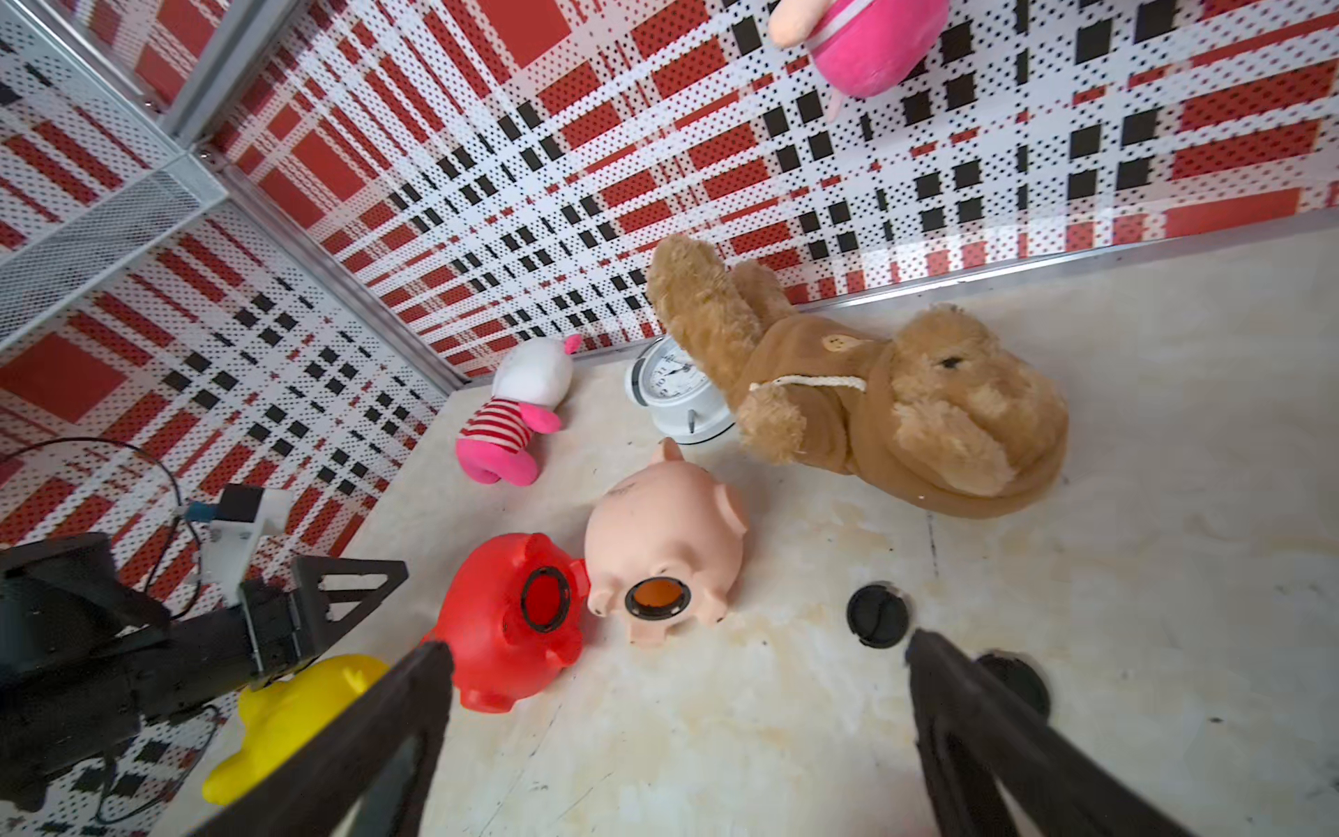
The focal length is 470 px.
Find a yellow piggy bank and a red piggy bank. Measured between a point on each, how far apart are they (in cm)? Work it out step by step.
Yellow piggy bank: at (290, 710), depth ≈ 34.9 cm
Red piggy bank: at (513, 605), depth ≈ 33.4 cm
Offset in the image plane ≈ 19.0 cm
Depth offset = 34.9 - 33.4 = 1.5 cm
Straight-line distance = sqrt(offset in the image plane^2 + depth offset^2) = sqrt(19.0^2 + 1.5^2) = 19.1 cm
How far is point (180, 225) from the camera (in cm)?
57.5
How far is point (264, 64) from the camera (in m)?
0.51
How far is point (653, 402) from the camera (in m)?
0.46
